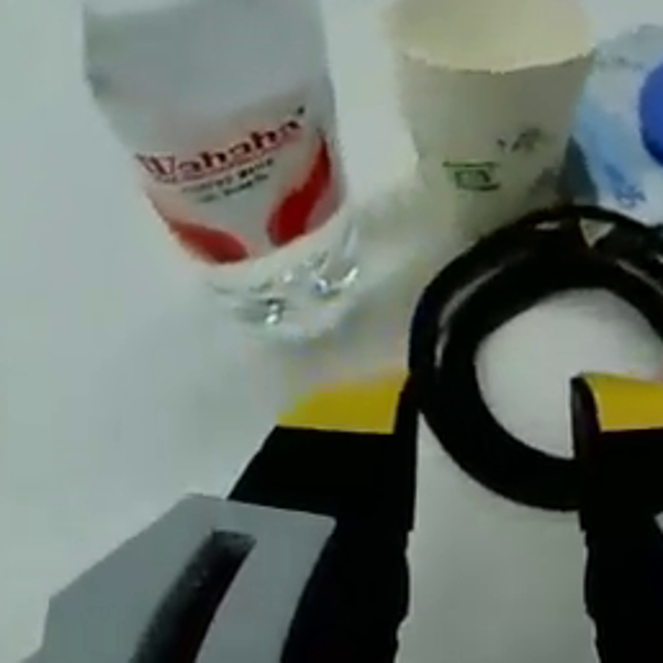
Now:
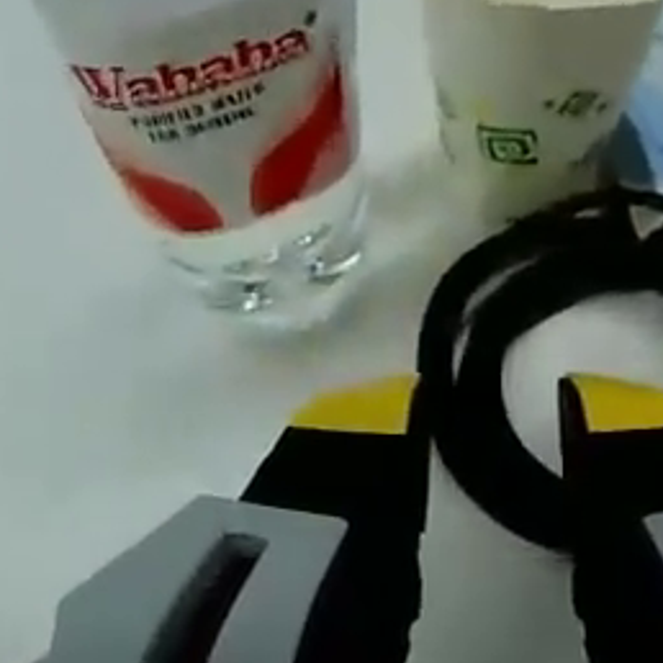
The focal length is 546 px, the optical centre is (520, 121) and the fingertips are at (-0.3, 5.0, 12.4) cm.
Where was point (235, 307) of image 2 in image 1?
[260, 319]
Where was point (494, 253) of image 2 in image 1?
[466, 266]
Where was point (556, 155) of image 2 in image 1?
[514, 180]
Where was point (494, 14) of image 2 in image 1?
[450, 78]
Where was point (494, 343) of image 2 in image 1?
[469, 341]
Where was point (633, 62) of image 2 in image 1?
[571, 105]
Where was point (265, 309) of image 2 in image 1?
[284, 320]
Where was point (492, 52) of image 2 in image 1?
[450, 107]
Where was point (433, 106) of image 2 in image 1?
[408, 142]
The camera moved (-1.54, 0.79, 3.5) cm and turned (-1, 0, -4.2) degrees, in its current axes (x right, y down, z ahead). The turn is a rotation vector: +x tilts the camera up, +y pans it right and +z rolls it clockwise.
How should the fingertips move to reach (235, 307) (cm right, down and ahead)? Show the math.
Same point in image 1: (260, 319)
Lens distortion: too large to triangulate
Depth by eye: about 13.6 cm
Right of the camera: about -8.2 cm
Down from the camera: about 5.4 cm
Offset = (right, down, depth) - fingertips = (-8.2, 5.4, 13.6) - (-0.3, 5.0, 12.4) = (-7.9, 0.4, 1.2) cm
If I closed now, would that point be between the fingertips? no
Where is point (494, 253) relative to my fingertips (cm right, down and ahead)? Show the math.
Same point in image 1: (466, 266)
Lens distortion: small
Corrected for the turn = (466, 266) rotated by (1, 0, 4.2) degrees = (456, 252)
Disparity in x = 456 - 494 = -38 px
Pixels from centre = 456 - 520 = -64 px
Depth = (focal length * move right - pixels from centre * move ahead) / disparity = (546 * (-1.54) - (-64) * 3.5) / (-38) = (-840.84 - (-224)) / (-38) = -616.84 / (-38) = 16.2 cm
Right of the camera = (x - centre x) * depth / focal length = (494 - 520) * 16.2 / 546 = -0.8 cm
Down from the camera = (y - centre y) * depth / focal length = (253 - 121) * 16.2 / 546 = 3.9 cm
Offset = (right, down, depth) - fingertips = (-0.8, 3.9, 16.2) - (-0.3, 5.0, 12.4) = (-0.5, -1.1, 3.8) cm
If I closed now, would that point be between the fingertips? no
